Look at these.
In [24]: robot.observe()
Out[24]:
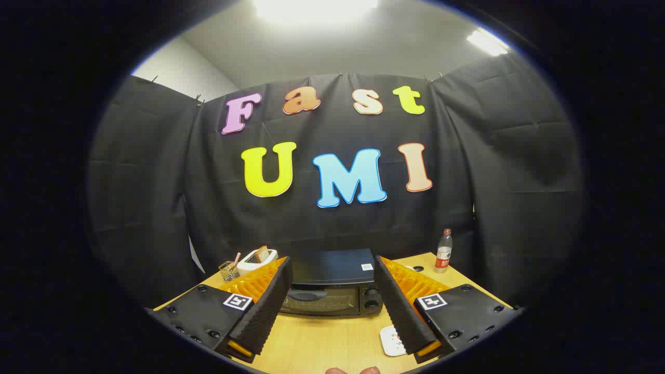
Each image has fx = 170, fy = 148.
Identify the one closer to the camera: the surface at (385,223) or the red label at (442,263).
The red label at (442,263).
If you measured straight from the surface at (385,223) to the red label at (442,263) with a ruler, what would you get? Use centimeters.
About 38.2 cm.
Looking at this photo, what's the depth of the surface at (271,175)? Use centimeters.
About 79.7 cm.
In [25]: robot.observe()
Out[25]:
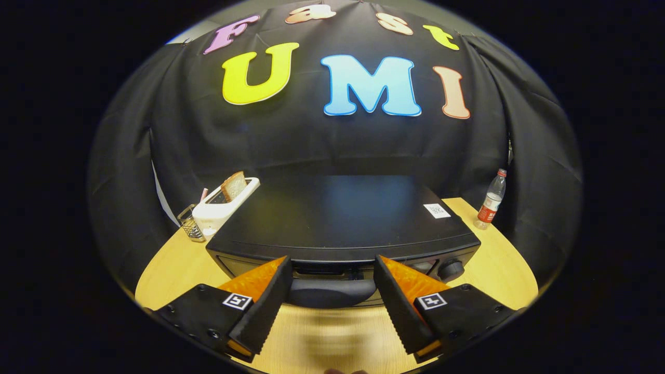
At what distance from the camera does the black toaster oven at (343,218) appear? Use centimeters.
About 19.5 cm.
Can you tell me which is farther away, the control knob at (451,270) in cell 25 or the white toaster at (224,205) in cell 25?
The white toaster.
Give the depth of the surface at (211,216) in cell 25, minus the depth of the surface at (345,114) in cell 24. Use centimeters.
-60.4 cm.
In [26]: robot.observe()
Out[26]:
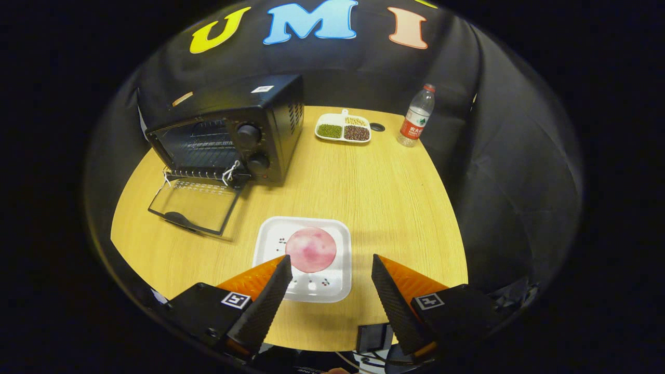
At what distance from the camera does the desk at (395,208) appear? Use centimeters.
About 31.4 cm.
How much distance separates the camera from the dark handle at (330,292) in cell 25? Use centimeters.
About 11.0 cm.
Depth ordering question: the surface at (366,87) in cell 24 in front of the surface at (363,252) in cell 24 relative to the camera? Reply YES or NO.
NO.
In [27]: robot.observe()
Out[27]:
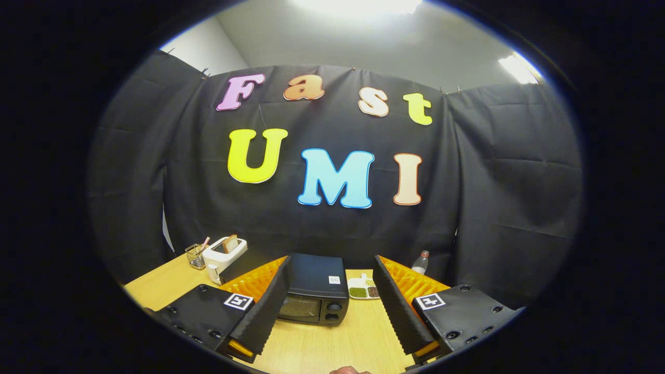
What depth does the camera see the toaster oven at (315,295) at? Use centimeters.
About 29.9 cm.
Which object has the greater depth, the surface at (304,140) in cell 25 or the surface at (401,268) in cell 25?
The surface at (304,140) in cell 25.
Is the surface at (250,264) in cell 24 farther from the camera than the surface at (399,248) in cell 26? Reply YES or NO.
YES.
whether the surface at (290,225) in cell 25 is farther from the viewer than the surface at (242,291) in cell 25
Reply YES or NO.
YES.
